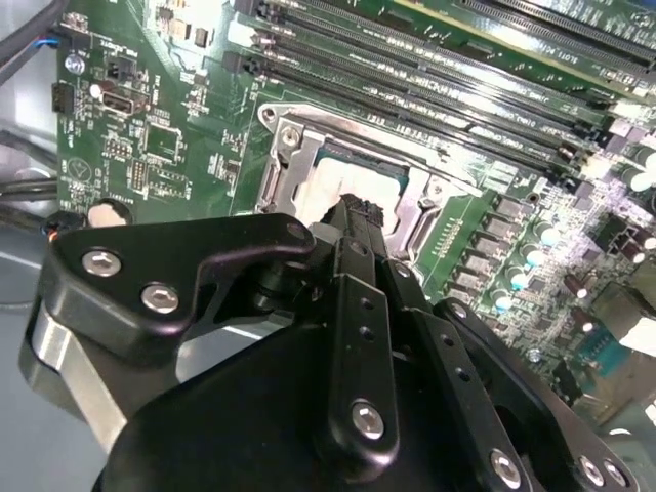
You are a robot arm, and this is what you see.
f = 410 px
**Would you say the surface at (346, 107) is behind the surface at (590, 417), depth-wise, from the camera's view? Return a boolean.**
False

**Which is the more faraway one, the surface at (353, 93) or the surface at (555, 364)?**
The surface at (555, 364)

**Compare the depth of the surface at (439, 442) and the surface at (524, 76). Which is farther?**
The surface at (524, 76)

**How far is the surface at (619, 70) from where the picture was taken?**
~15.2 cm

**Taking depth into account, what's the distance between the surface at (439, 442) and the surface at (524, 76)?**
~14.5 cm

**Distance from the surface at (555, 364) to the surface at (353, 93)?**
~18.7 cm

